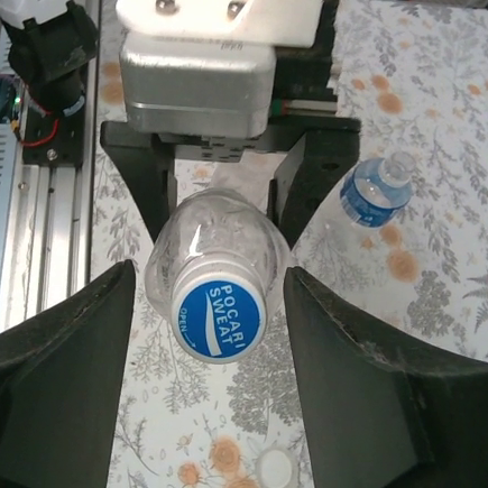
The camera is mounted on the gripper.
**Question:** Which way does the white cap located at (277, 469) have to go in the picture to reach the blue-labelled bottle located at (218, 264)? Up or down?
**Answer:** up

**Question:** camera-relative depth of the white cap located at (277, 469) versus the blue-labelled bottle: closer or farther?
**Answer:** farther

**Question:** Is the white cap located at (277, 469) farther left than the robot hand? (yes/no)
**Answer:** no

